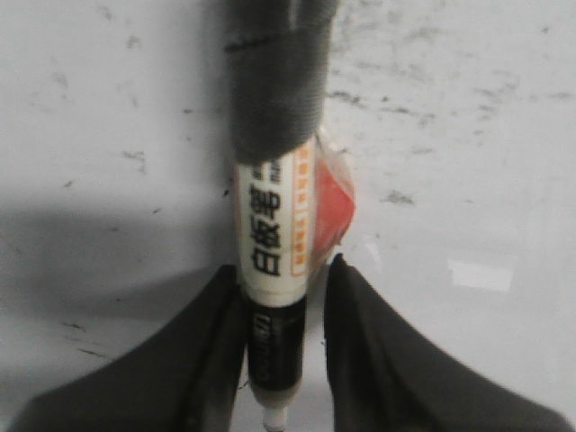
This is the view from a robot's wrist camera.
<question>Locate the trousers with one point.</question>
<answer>The camera can't see the trousers from here.</answer>
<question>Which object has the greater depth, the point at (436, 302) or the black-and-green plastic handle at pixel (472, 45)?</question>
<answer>The camera can't see the black-and-green plastic handle from here.</answer>
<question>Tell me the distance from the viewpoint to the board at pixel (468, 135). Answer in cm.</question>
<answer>10.6 cm</answer>
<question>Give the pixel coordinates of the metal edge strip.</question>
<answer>The camera can't see the metal edge strip from here.</answer>
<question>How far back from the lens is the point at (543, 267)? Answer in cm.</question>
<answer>12.5 cm</answer>
